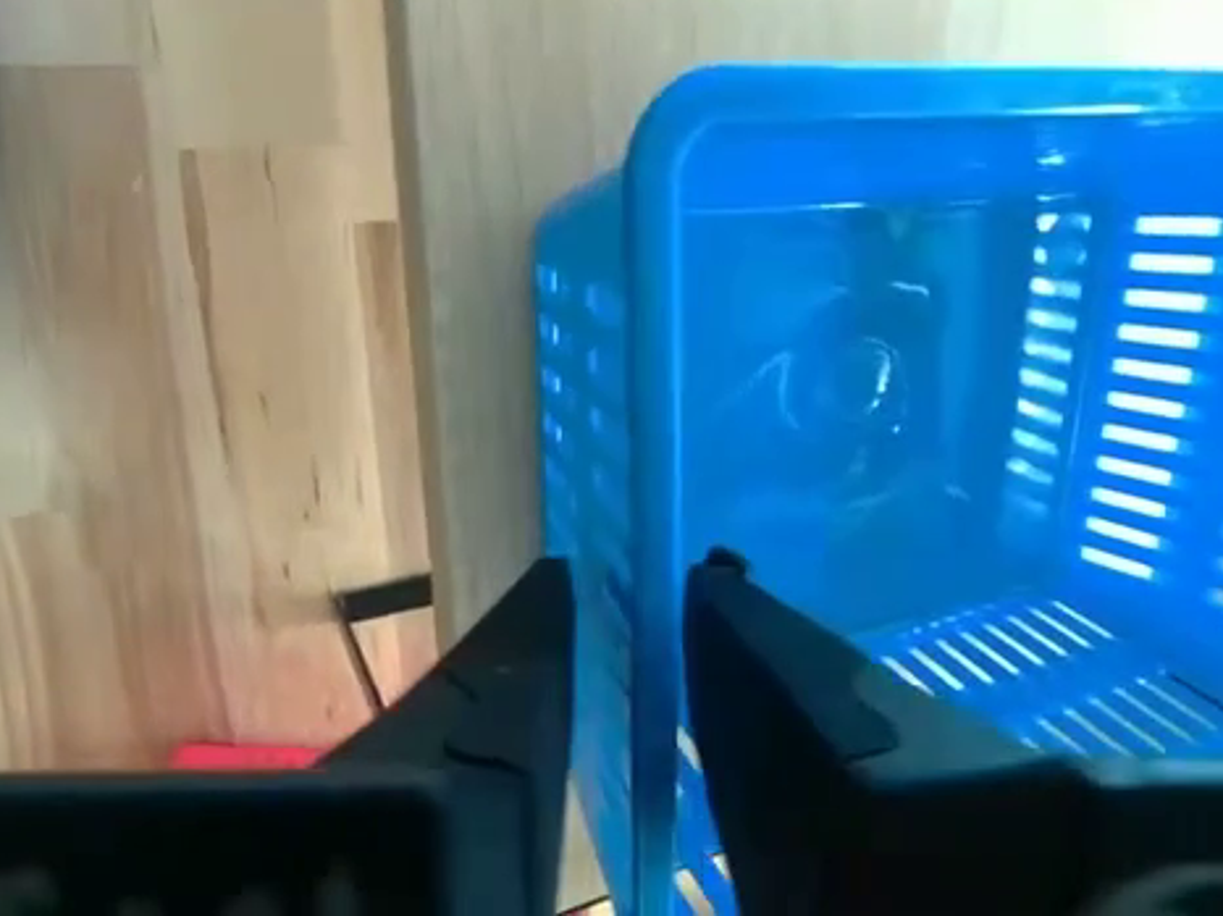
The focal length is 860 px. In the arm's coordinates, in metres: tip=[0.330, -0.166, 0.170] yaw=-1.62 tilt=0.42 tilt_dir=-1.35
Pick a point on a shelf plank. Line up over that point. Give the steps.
Shelf plank: at (481, 284)
Going straight down, the gripper lands at: (534, 519)
Offset right in the image ≈ -0.009 m
Offset up in the image ≈ 0.038 m
Image right, in the arm's axes = (cos(yaw), sin(yaw)) = (cos(-1.62), sin(-1.62)) = (-0.049, -0.999)
Image up, in the arm's axes = (-sin(yaw), cos(yaw)) = (0.999, -0.049)
Move = offset right × image right + offset up × image up = -0.009 × (-0.049, -0.999) + 0.038 × (0.999, -0.049) = (0.038, 0.007) m
Target = tip + move = (0.330, -0.166) + (0.038, 0.007) = (0.368, -0.159) m
Length of the move = √(0.038² + 0.007²) = 0.039 m
Already lined up (within 0.02 m)? 0.039 ≥ 0.02, so no
